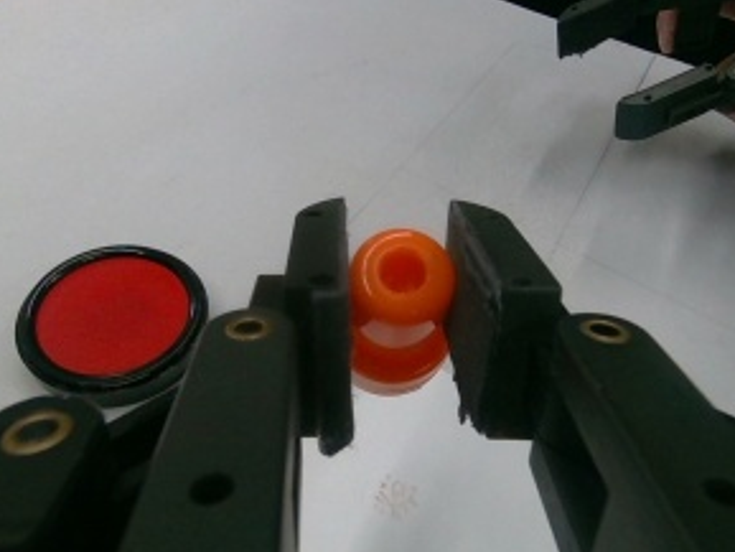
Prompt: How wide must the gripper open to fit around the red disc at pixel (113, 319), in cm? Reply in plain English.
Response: To fit around the red disc at pixel (113, 319), the fingers should spread 5.5 cm.

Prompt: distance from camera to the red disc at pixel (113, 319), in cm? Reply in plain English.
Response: The estimated depth of the red disc at pixel (113, 319) from the camera is 20.5 cm.

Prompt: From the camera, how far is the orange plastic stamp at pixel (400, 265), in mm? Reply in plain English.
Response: Seen from the camera, the orange plastic stamp at pixel (400, 265) lies at a depth of 104 mm.

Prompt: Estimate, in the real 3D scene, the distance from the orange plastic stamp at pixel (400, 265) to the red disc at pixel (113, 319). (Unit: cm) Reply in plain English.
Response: As the crow flies, the orange plastic stamp at pixel (400, 265) to the red disc at pixel (113, 319) is 14.2 cm.

